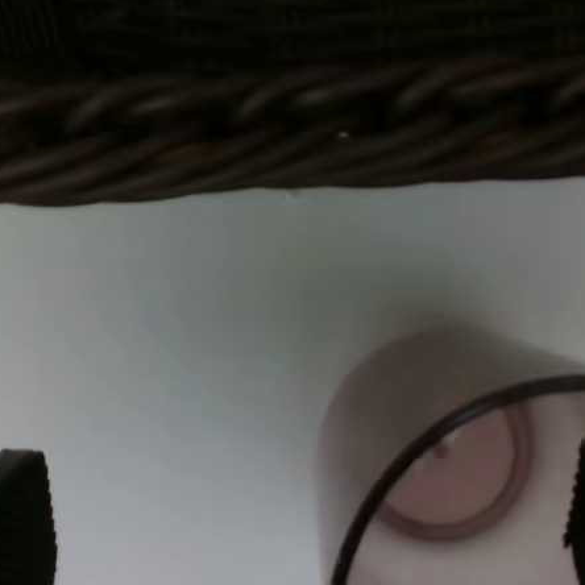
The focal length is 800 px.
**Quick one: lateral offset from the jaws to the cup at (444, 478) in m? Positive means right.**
+0.036

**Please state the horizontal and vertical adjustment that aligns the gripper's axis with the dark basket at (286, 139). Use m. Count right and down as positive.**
-0.004, -0.051

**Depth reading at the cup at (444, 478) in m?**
0.205

